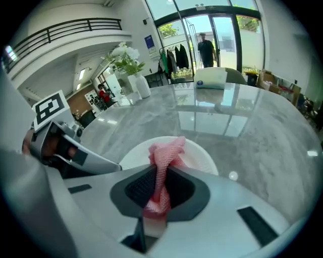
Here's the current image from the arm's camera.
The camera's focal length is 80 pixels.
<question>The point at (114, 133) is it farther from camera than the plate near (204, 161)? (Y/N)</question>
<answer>Y.</answer>
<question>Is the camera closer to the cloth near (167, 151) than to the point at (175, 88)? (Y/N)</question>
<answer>Y.</answer>
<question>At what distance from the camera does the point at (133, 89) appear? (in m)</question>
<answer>It's about 3.03m away.</answer>
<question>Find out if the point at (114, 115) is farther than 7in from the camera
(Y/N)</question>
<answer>Y.</answer>
